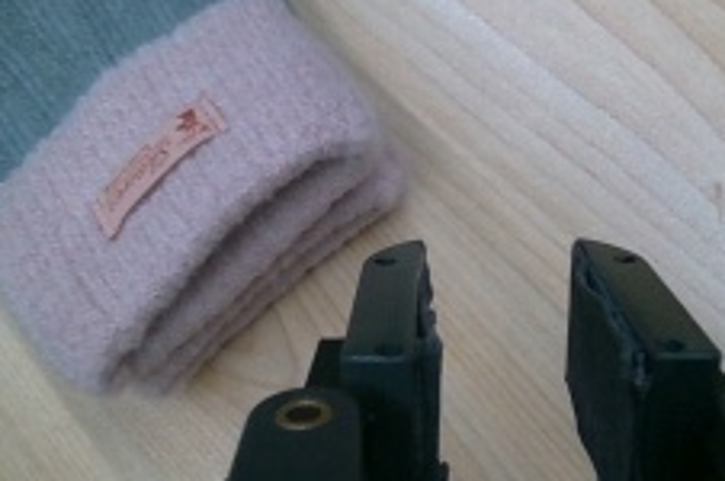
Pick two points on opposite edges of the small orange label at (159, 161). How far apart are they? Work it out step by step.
Actual size ~ 3.2 cm
Endpoints: (100, 219), (215, 107)
Size in the image = sqrt((215 - 100)**2 + (219 - 107)**2) = 161 px
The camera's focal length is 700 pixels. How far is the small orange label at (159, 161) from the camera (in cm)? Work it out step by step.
Distance from the camera = focal length * actual size / size in the image = 700 * 3.2 / 161 = 13.9 cm
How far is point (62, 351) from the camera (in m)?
0.13
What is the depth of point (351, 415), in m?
0.07
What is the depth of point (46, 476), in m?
0.16
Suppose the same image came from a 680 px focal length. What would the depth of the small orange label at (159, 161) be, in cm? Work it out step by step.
Distance from the camera = focal length * actual size / size in the image = 680 * 3.2 / 161 = 13.5 cm
